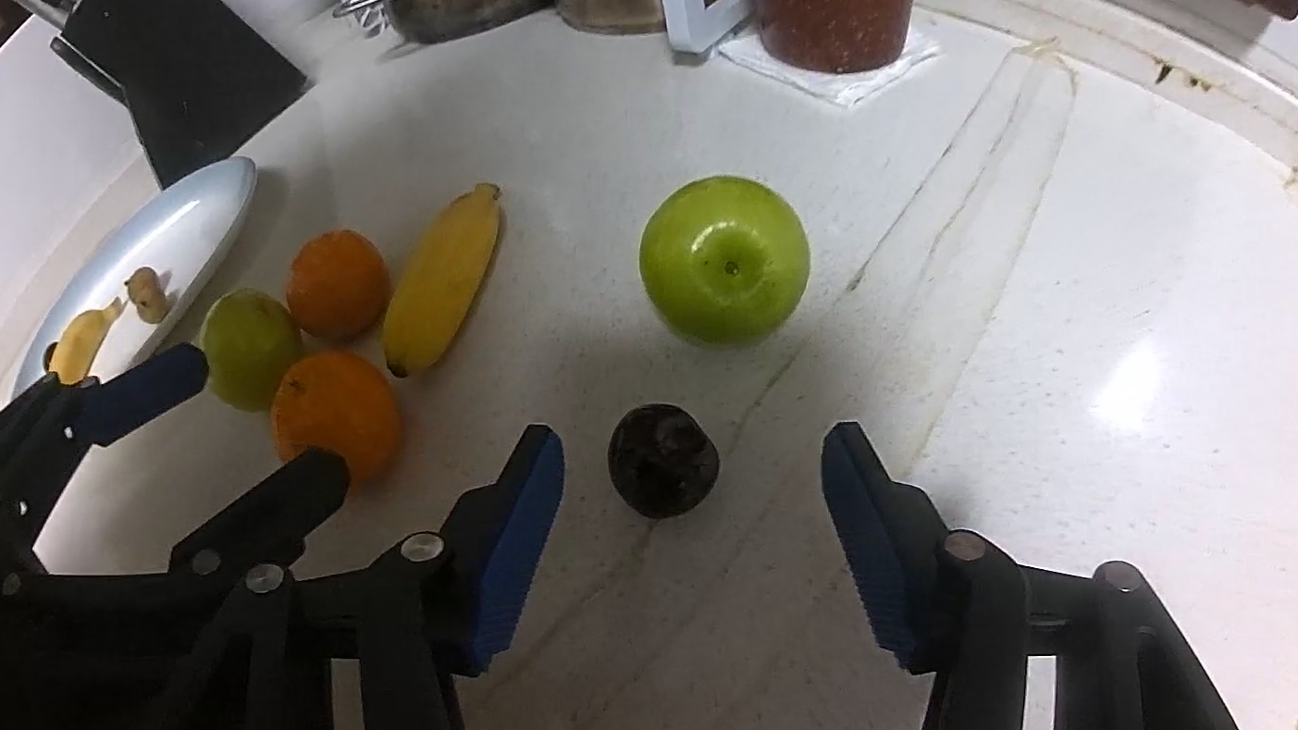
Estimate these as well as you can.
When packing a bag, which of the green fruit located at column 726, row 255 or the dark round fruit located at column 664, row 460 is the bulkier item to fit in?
the green fruit

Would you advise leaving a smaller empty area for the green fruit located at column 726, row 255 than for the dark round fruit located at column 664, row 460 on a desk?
no

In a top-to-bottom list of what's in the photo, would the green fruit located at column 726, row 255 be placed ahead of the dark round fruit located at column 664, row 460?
yes

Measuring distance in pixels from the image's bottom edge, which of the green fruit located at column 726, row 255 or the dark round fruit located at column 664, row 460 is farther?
the green fruit

